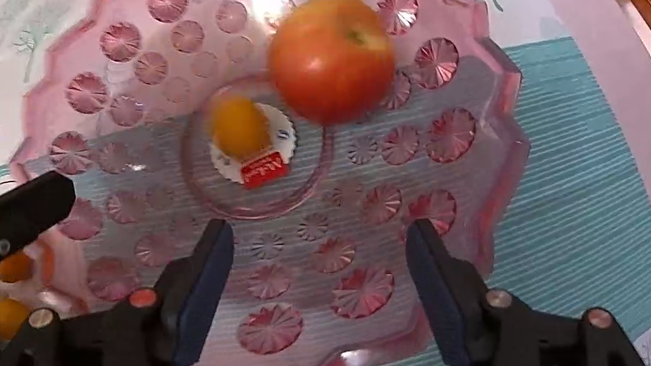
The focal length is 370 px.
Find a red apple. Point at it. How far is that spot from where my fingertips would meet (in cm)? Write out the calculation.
Where the fingertips would meet: pixel (322, 230), depth ≈ 12.9 cm
Red apple: pixel (329, 53), depth ≈ 17.1 cm
Ahead = object depth - fingertip depth = 17.1 - 12.9 = 4.2 cm
Right of the fingertips ≈ 0.4 cm
Down from the fingertips ≈ -7.2 cm
Total distance = sqrt(ahead^2 + right^2 + down^2) = sqrt(4.2^2 + 0.4^2 + (-7.2)^2) = 8.3 cm
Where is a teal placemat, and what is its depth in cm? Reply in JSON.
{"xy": [576, 238], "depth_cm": 17.8}
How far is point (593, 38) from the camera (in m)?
0.240
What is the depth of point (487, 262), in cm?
12.0
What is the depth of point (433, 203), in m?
0.157
